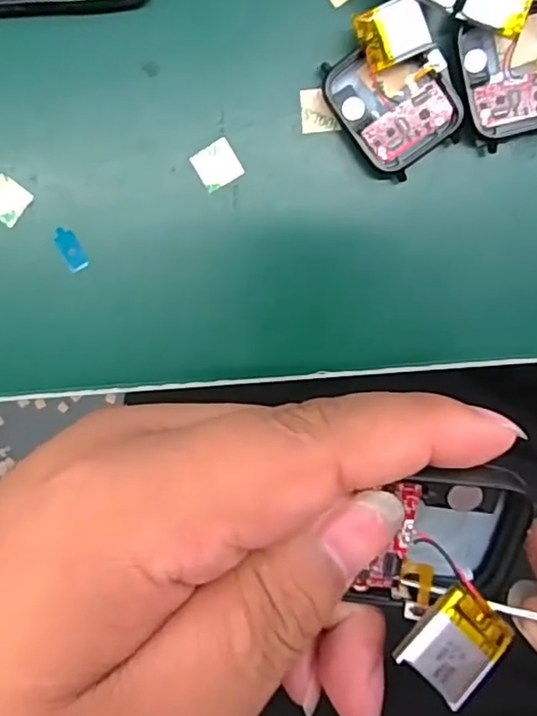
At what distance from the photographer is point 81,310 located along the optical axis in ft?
0.772

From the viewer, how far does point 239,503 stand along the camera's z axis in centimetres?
10.8

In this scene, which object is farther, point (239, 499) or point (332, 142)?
point (332, 142)

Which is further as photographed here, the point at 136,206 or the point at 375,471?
the point at 136,206

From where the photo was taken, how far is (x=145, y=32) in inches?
8.36

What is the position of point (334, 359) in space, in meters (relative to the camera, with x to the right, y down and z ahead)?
(0.025, 0.000, 0.241)

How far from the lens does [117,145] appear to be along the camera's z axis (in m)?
0.221

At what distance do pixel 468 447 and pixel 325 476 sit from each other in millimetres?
32

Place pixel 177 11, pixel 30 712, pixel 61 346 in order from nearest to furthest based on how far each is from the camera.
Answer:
pixel 30 712 < pixel 177 11 < pixel 61 346

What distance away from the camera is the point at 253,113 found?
0.720 ft

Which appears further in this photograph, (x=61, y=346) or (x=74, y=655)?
(x=61, y=346)

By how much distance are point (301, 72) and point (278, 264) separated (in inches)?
2.78

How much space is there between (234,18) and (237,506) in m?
0.181

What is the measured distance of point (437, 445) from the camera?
0.402 ft

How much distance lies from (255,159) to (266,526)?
0.503ft

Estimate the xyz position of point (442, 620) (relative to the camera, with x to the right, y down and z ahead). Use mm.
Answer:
(37, 55, 138)

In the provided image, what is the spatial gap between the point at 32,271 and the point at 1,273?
0.042 ft

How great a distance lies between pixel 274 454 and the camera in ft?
0.365

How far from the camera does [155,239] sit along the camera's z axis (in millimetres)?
230

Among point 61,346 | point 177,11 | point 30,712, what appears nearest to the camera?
point 30,712

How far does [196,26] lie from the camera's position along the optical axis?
21.2cm

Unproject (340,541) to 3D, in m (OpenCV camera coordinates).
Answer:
(0.014, 0.036, 0.124)

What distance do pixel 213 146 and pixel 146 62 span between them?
39mm
